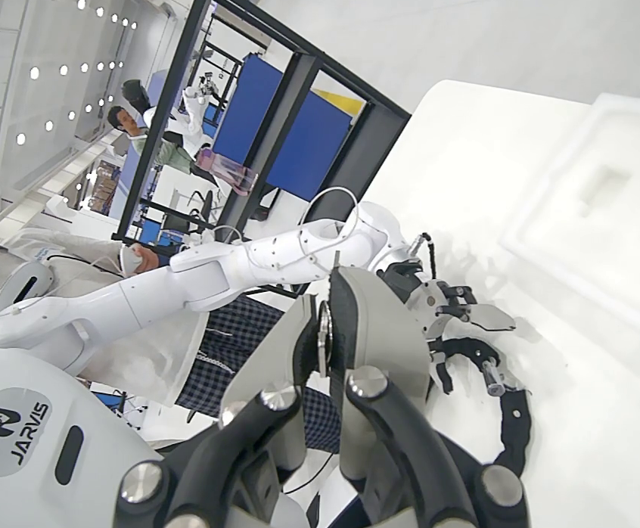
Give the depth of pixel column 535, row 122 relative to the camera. 50.9 cm.
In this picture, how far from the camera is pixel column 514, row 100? 55.7 cm.
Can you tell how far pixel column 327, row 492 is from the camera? 94.2 cm.
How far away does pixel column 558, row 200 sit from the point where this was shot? 40.6 cm.
